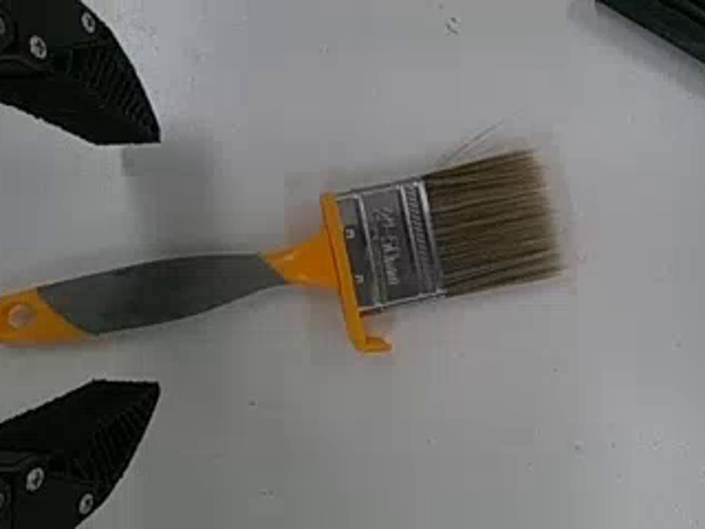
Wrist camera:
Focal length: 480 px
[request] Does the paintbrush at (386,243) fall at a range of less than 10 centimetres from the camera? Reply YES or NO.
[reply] NO
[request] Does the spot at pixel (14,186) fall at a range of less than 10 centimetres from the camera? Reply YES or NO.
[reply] NO
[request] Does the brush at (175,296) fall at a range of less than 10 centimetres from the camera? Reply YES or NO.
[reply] NO
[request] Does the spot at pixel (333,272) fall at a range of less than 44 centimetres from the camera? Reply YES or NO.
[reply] YES
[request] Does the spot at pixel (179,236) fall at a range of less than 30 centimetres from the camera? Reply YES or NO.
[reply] YES
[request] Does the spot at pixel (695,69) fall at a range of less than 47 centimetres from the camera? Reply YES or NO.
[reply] YES
